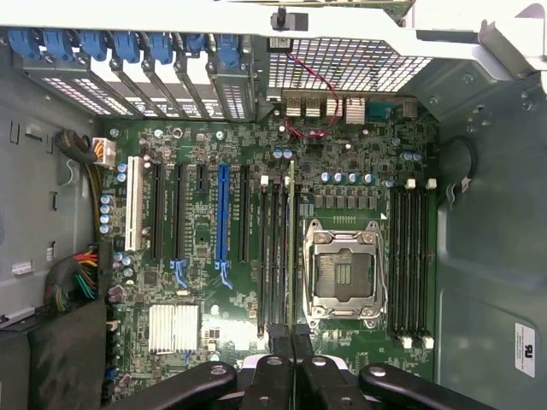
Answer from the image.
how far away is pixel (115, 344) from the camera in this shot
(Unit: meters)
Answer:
0.314m
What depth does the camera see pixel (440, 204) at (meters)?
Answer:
0.325m
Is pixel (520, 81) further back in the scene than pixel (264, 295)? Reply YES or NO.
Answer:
NO
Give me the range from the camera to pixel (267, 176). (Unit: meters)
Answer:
0.306m
